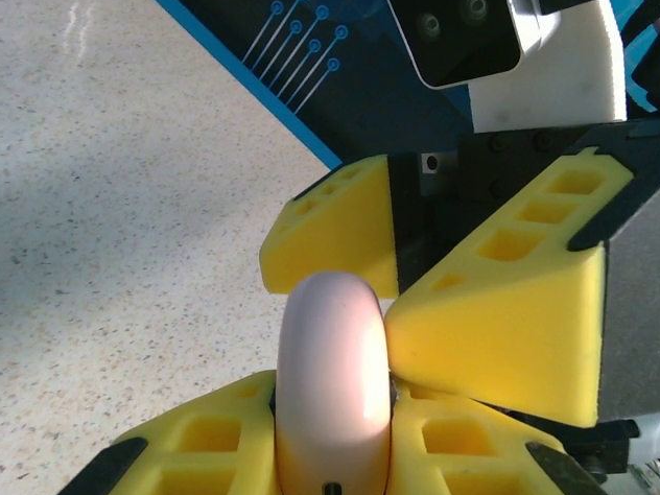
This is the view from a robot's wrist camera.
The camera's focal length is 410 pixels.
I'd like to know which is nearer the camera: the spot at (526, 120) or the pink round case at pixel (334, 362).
The pink round case at pixel (334, 362), I think.
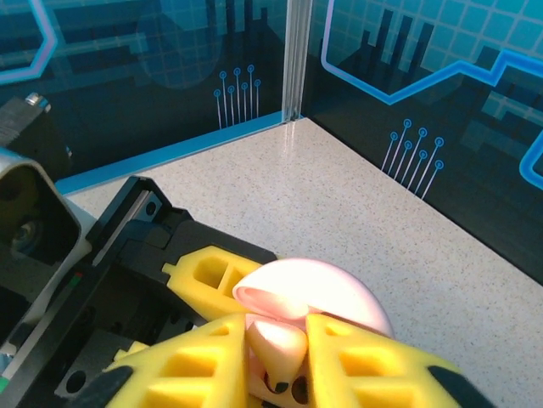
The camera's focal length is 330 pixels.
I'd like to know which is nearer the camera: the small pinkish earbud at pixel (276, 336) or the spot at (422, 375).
The spot at (422, 375), I think.
